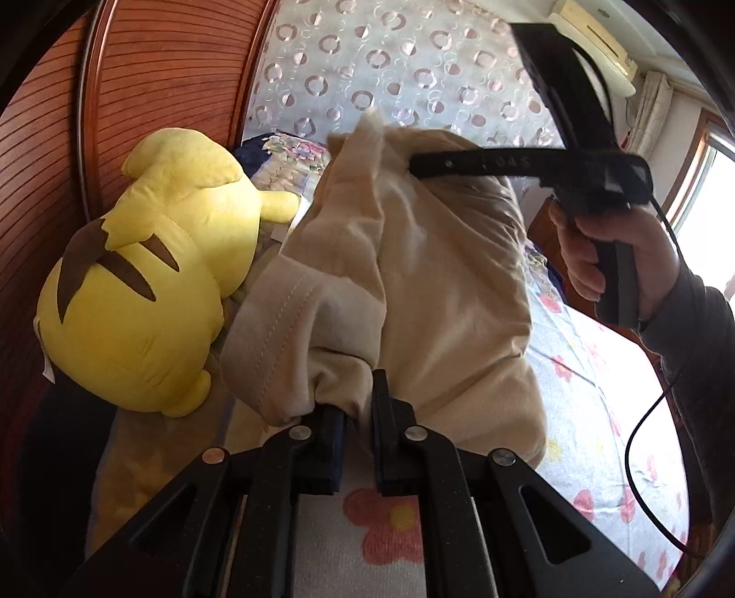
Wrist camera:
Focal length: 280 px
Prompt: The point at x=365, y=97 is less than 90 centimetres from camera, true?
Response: Nope.

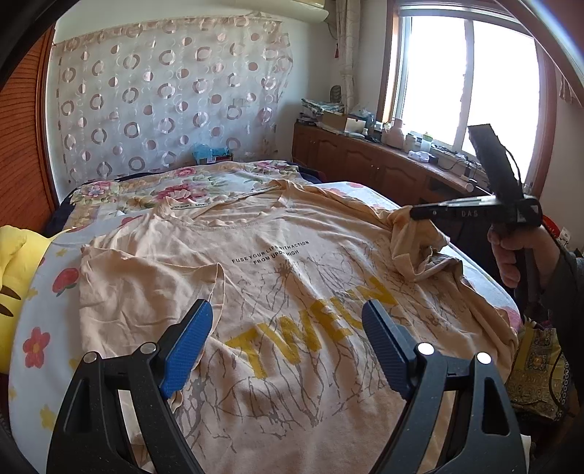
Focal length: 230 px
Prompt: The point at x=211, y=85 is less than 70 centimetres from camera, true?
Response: Nope.

